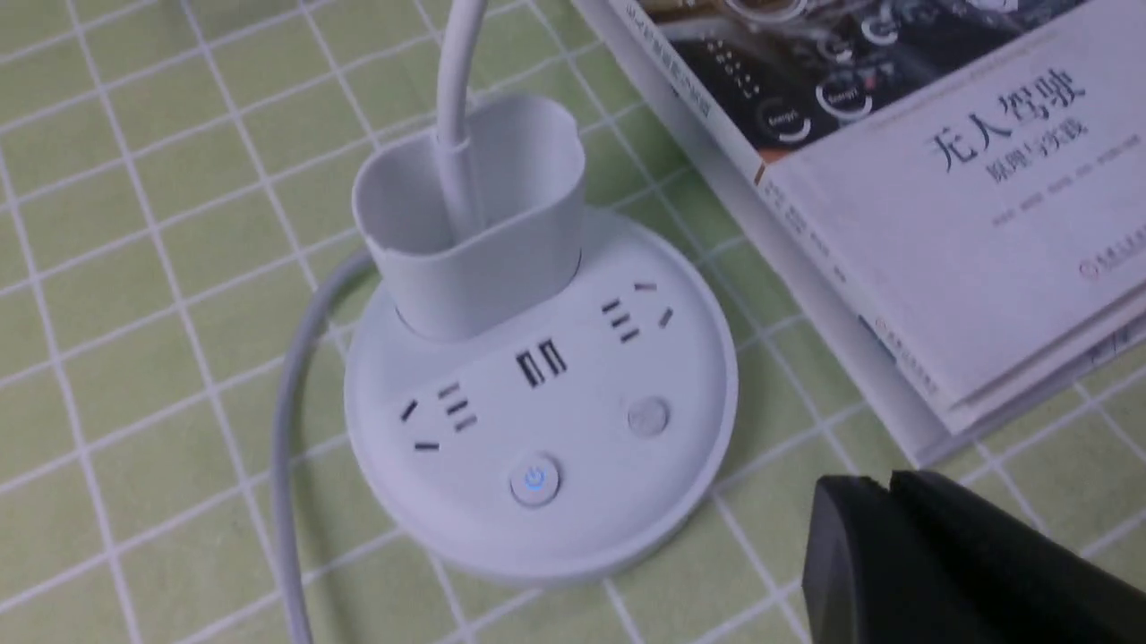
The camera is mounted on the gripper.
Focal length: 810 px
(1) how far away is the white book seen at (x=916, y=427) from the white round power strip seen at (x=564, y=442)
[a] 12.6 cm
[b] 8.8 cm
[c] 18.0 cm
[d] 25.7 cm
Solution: [a]
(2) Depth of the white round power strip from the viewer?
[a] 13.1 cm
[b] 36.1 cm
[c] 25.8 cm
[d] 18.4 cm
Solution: [c]
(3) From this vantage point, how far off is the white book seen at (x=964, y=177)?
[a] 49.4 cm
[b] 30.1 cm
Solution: [b]
